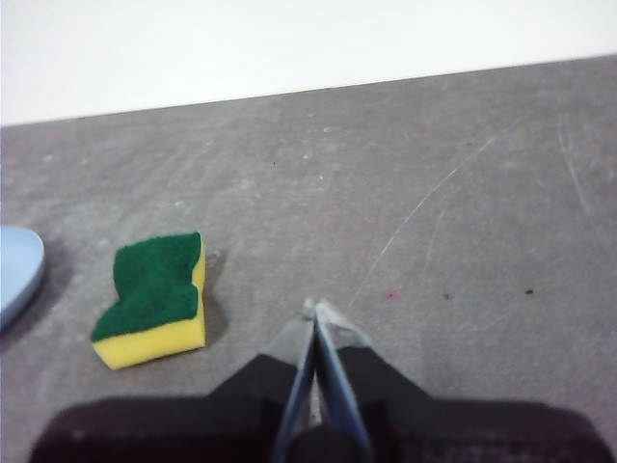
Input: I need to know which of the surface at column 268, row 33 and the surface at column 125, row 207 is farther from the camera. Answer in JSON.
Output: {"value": "surface at column 268, row 33"}
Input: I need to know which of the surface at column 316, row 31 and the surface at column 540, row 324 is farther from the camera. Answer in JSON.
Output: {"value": "surface at column 316, row 31"}
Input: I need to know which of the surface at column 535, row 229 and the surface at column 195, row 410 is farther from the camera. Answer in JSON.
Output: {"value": "surface at column 535, row 229"}
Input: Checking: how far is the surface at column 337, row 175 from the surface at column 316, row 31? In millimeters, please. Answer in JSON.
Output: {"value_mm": 356}
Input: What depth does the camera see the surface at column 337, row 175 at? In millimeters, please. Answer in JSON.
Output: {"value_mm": 475}
